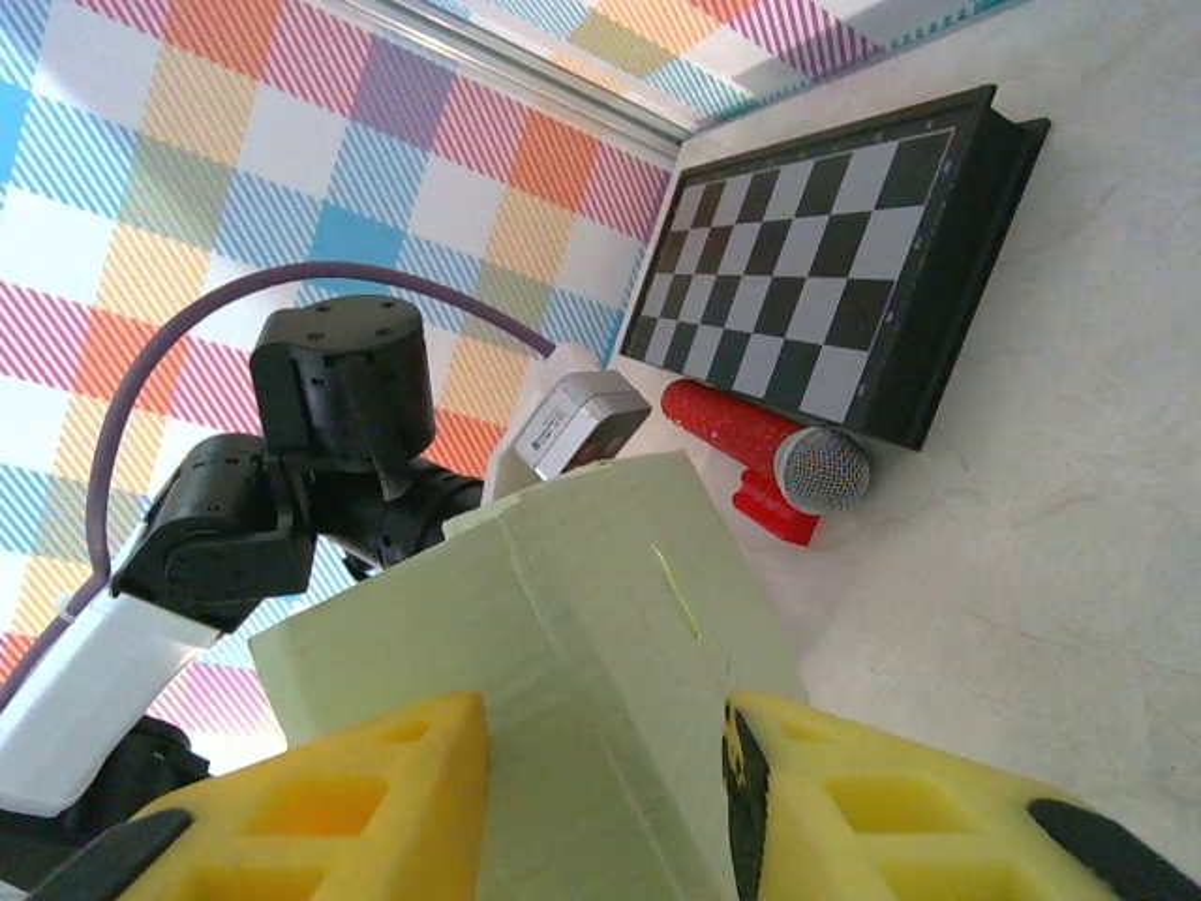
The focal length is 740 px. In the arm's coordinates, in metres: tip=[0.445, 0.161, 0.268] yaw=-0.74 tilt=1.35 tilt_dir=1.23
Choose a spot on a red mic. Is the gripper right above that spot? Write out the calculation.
Red mic: pixel (760, 451)
Where the gripper would land: (638, 737)
Offset right in the image ≈ -0.178 m, ignoring height (the point only appears right of the landing spot because of the viewpoint)
Offset up in the image ≈ 0.249 m
Image right, in the arm's axes = (cos(yaw), sin(yaw)) = (cos(-0.74), sin(-0.74)) = (0.738, -0.674)
Image up, in the arm's axes = (-sin(yaw), cos(yaw)) = (0.674, 0.738)
Move = offset right × image right + offset up × image up = -0.178 × (0.738, -0.674) + 0.249 × (0.674, 0.738) = (0.036, 0.304) m
Goal = tip + move = (0.445, 0.161) + (0.036, 0.304) = (0.481, 0.465) m
Length of the move = √(0.036² + 0.304²) = 0.306 m
Lined up (within 0.02 m)? 0.306 ≥ 0.02, so no
